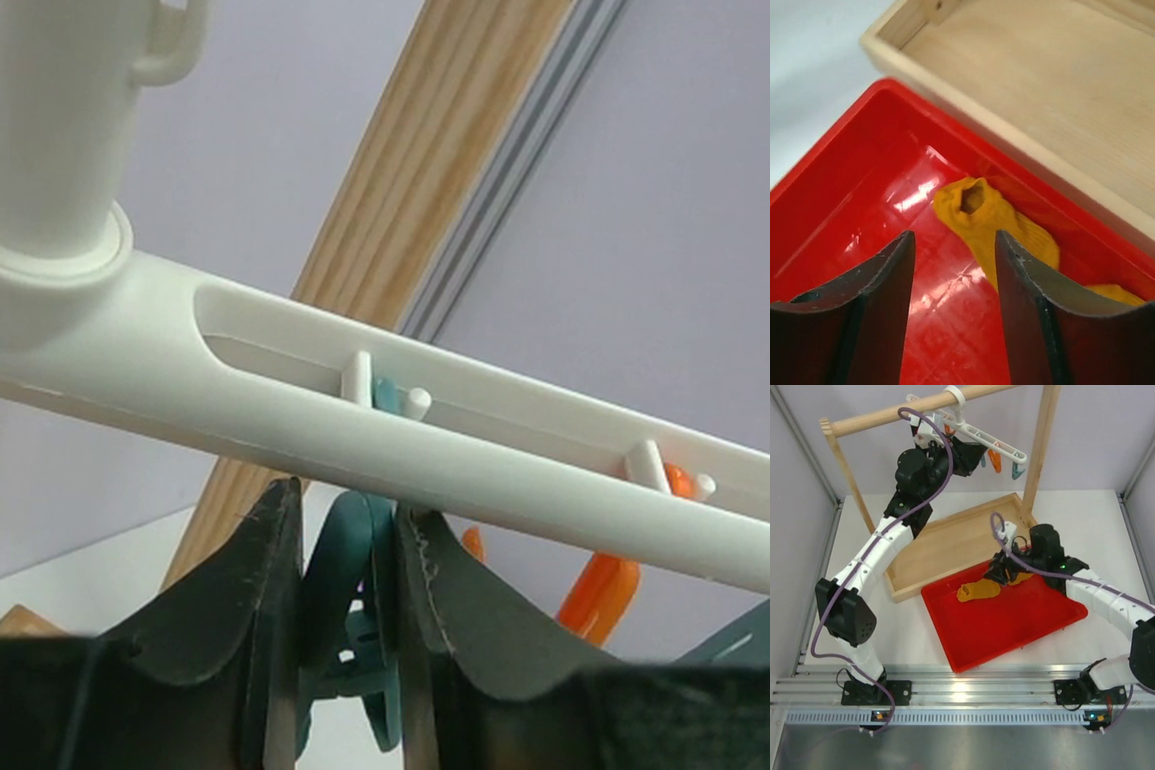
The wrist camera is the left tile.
Question: What is the Euclidean distance from the gripper fingertips to the teal clip at <364, 611>?
Answer: 0.026 m

